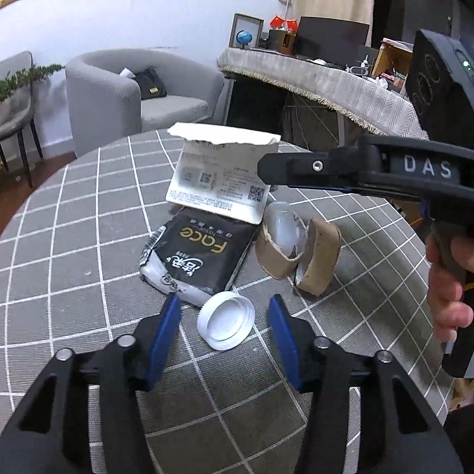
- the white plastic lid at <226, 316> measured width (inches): 1.2
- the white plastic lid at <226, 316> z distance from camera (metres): 0.111
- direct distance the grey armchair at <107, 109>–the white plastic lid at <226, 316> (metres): 0.815
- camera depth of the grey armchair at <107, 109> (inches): 23.9
